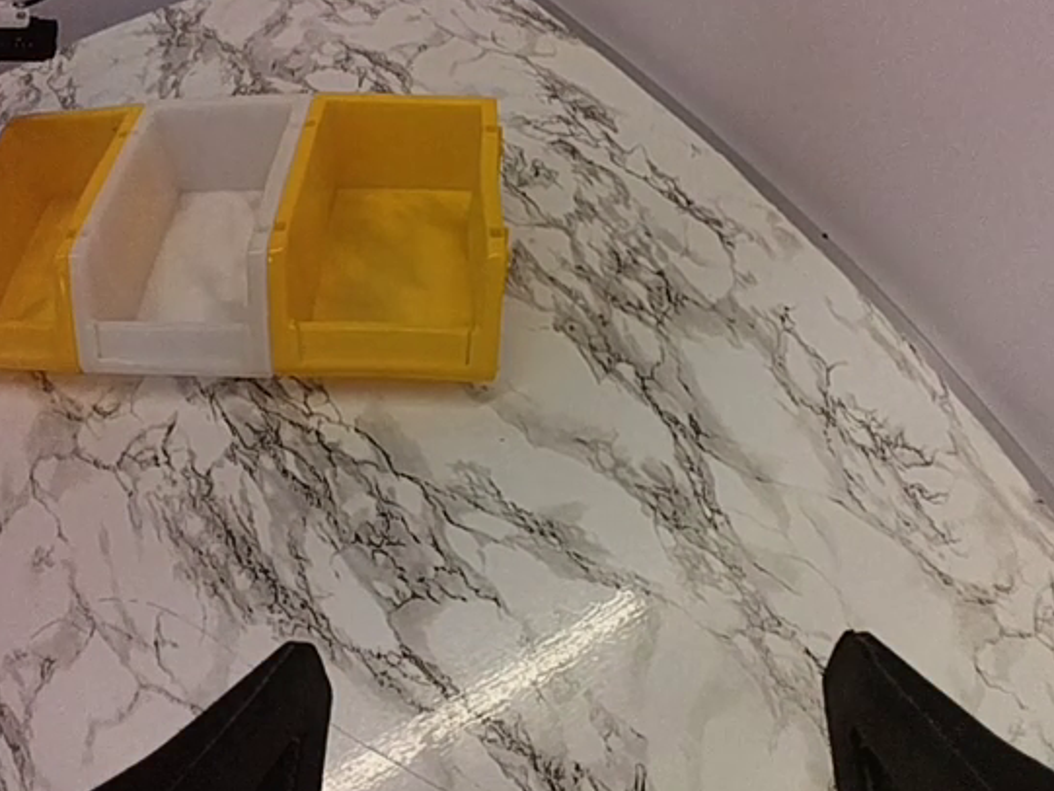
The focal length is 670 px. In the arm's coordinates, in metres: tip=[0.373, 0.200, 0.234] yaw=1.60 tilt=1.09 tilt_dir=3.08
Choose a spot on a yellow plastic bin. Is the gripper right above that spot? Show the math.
Yellow plastic bin: at (388, 242)
Going straight down, the gripper lands at: (492, 738)
Offset right in the image ≈ -0.084 m
Offset up in the image ≈ 0.290 m
Image right, in the arm's axes = (cos(yaw), sin(yaw)) = (cos(1.60), sin(1.60)) = (-0.029, 1.000)
Image up, in the arm's axes = (-sin(yaw), cos(yaw)) = (-1.000, -0.029)
Move = offset right × image right + offset up × image up = -0.084 × (-0.029, 1.000) + 0.290 × (-1.000, -0.029) = (-0.288, -0.092) m
Goal = tip + move = (0.373, 0.200) + (-0.288, -0.092) = (0.085, 0.108) m
Distance to move = √((-0.288)² + (-0.092)²) = 0.302 m
Lined up (within 0.02 m)? 0.302 ≥ 0.02, so no
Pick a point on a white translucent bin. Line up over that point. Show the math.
White translucent bin: at (168, 260)
Going straight down, the gripper lands at: (492, 738)
Offset right in the image ≈ -0.234 m
Offset up in the image ≈ 0.262 m
Image right, in the arm's axes = (cos(yaw), sin(yaw)) = (cos(1.60), sin(1.60)) = (-0.029, 1.000)
Image up, in the arm's axes = (-sin(yaw), cos(yaw)) = (-1.000, -0.029)
Move = offset right × image right + offset up × image up = -0.234 × (-0.029, 1.000) + 0.262 × (-1.000, -0.029) = (-0.255, -0.242) m
Goal = tip + move = (0.373, 0.200) + (-0.255, -0.242) = (0.118, -0.042) m
Distance to move = √((-0.255)² + (-0.242)²) = 0.352 m
Lined up to begin with (within 0.02 m)? 0.352 ≥ 0.02, so no
